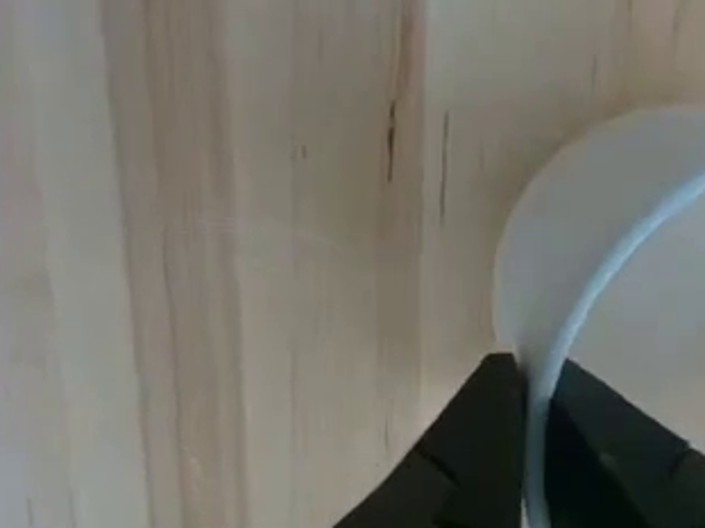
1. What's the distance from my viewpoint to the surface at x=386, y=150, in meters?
Roughly 0.17 m.
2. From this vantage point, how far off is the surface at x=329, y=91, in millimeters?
Somewhere near 170 mm.
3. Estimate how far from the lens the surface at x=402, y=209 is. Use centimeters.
Estimated at 18 cm.
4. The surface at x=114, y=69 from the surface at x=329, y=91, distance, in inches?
I get 2 in.
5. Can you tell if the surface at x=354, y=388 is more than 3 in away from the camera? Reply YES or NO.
YES.
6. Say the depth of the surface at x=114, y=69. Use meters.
Somewhere near 0.17 m.
